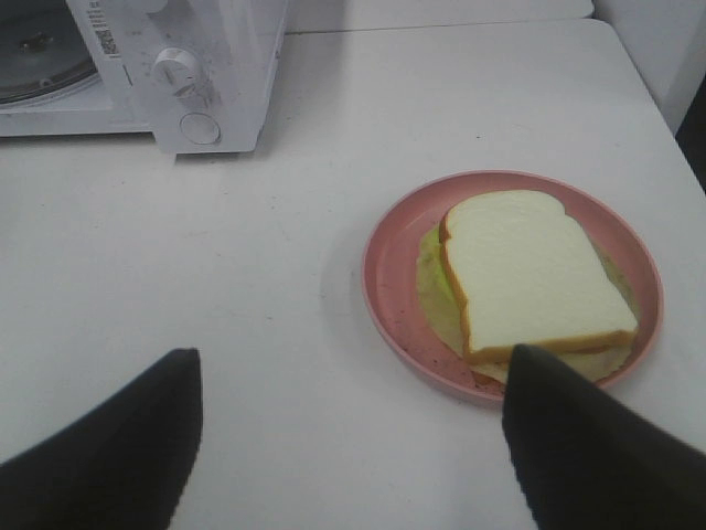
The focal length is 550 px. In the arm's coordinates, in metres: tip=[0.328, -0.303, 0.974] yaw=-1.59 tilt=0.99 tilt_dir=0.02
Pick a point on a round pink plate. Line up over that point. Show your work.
Round pink plate: at (387, 266)
Spot straight below the gripper: below the image
Gap right in the image ≈ 0.021 m
Gap up in the image ≈ 0.199 m
Image right, in the arm's axes = (cos(yaw), sin(yaw)) = (cos(-1.59), sin(-1.59)) = (-0.019, -1.000)
Image up, in the arm's axes = (-sin(yaw), cos(yaw)) = (1.000, -0.019)
Move = gap right * image right + gap up * image up = 0.021 * (-0.019, -1.000) + 0.199 * (1.000, -0.019) = (0.199, -0.025) m
New position = tip + move = (0.328, -0.303) + (0.199, -0.025) = (0.527, -0.328) m
Distance to move = sqrt(0.199^2 + (-0.025)^2) = 0.201 m
Lined up already (within 0.02 m)? 0.201 >= 0.02, so no
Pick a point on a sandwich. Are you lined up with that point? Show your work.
Sandwich: at (531, 275)
Spot straight below the gripper: below the image
Gap right in the image ≈ 0.115 m
Gap up in the image ≈ 0.155 m
Image right, in the arm's axes = (cos(yaw), sin(yaw)) = (cos(-1.59), sin(-1.59)) = (-0.019, -1.000)
Image up, in the arm's axes = (-sin(yaw), cos(yaw)) = (1.000, -0.019)
Move = gap right * image right + gap up * image up = 0.115 * (-0.019, -1.000) + 0.155 * (1.000, -0.019) = (0.153, -0.118) m
New position = tip + move = (0.328, -0.303) + (0.153, -0.118) = (0.481, -0.421) m
Distance to move = sqrt(0.153^2 + (-0.118)^2) = 0.193 m
Lined up (within 0.02 m)? 0.193 >= 0.02, so no
